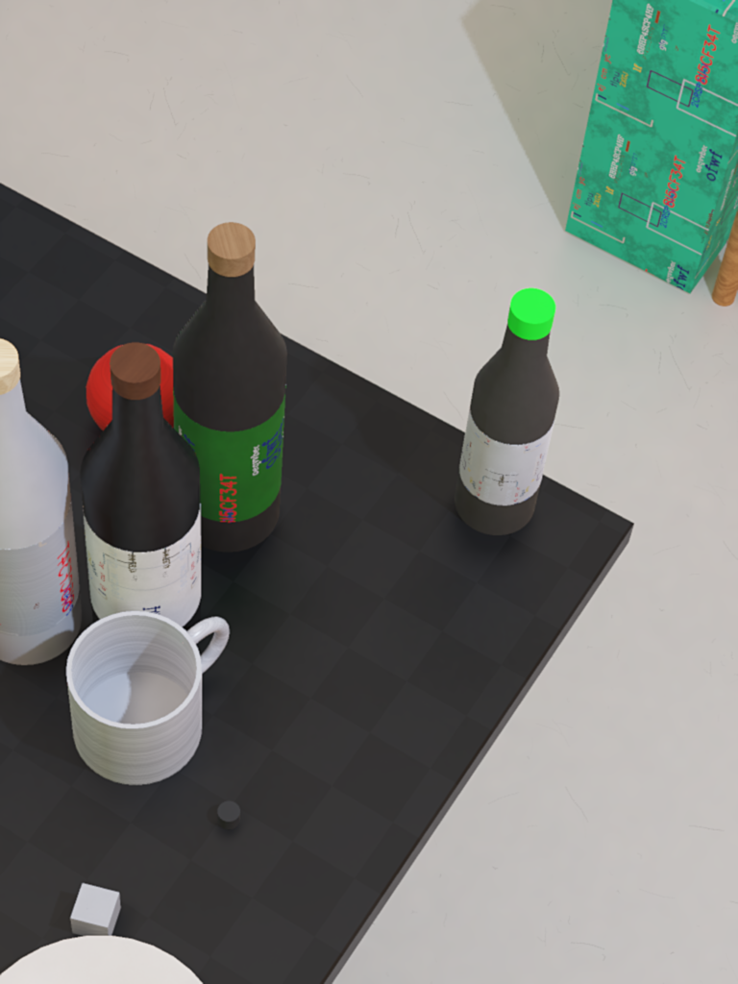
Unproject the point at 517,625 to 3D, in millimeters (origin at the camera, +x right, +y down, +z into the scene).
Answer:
(106, 95, 1555)

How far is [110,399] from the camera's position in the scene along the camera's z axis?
1574 mm

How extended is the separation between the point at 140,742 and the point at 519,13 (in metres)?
1.681

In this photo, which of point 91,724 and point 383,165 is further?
point 383,165

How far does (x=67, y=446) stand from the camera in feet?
5.308

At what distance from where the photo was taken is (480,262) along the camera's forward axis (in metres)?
2.616

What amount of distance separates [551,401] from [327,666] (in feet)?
0.800

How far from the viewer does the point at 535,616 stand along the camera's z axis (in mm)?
1560

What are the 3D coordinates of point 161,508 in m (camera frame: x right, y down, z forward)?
(-0.130, 0.011, 1.363)

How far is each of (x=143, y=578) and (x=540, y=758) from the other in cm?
91.6

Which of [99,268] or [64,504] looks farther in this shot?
[99,268]

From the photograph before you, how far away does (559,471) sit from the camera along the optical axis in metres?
2.452

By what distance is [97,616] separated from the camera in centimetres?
149.4

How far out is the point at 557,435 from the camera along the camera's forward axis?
248.0cm

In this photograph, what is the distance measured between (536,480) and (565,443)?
923 mm

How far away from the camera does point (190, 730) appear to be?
144.8cm

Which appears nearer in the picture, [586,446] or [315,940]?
[315,940]

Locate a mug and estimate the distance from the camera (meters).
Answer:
[136,689], 1.503 meters
